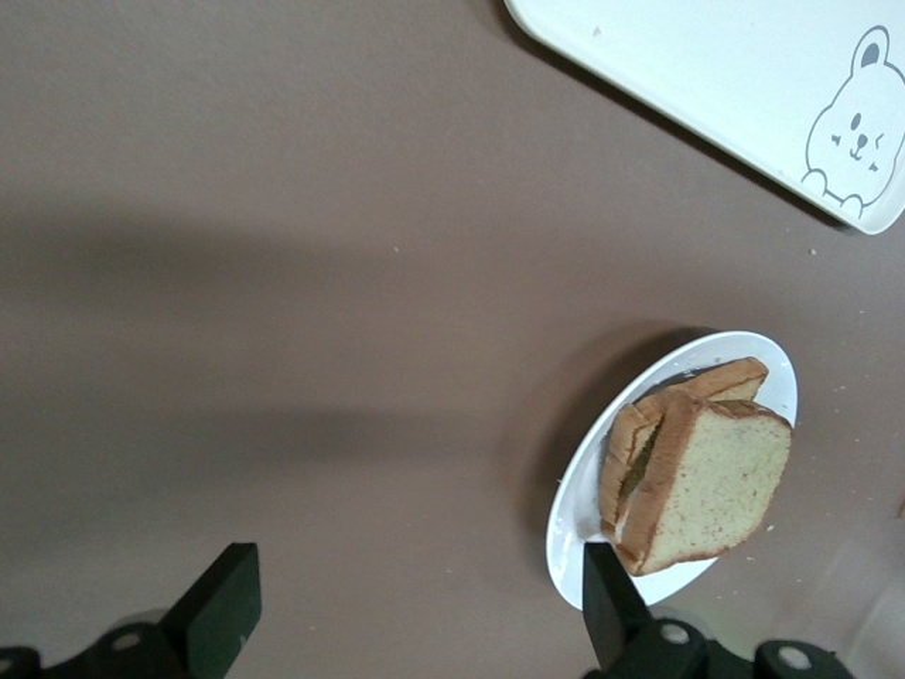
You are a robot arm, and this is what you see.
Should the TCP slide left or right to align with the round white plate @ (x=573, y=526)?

Right

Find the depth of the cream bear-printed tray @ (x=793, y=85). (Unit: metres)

0.318m

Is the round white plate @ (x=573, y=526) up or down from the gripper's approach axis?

Down

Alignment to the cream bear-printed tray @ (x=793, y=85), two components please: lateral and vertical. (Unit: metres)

0.207m to the right / 0.200m up

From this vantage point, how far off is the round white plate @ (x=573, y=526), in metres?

0.358m

